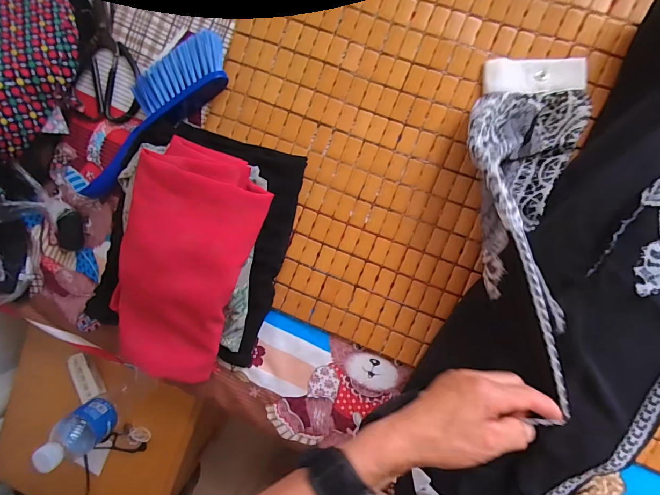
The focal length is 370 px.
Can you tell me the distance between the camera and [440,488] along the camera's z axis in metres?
0.49

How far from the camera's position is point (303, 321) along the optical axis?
0.49 meters

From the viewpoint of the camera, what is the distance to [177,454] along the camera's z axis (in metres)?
0.70

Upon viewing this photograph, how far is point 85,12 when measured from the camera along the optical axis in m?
0.45

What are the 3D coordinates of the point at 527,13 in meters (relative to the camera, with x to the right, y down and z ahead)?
(0.224, -0.268, 0.444)

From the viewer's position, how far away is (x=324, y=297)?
48.2 centimetres

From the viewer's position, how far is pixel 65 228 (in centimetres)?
48.4

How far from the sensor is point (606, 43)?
0.44 m

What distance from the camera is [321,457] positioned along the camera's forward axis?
11.39 inches

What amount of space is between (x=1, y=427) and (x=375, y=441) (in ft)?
2.90

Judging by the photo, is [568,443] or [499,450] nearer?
[499,450]

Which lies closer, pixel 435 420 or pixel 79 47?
pixel 435 420

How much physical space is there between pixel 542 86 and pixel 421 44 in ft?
0.47

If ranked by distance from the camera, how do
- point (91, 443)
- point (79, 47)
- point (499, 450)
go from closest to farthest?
point (499, 450)
point (79, 47)
point (91, 443)

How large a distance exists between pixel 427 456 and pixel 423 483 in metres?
0.25

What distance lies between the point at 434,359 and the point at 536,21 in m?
0.41

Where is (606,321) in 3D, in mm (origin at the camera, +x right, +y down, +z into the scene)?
(319, 86, 458)

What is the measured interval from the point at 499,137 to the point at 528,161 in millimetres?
63

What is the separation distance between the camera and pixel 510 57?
453 millimetres

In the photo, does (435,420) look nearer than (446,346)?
Yes

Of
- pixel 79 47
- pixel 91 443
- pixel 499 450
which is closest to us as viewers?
pixel 499 450

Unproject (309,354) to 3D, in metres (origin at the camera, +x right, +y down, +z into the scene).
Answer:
(-0.029, 0.144, 0.498)

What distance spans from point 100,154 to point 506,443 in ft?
1.83
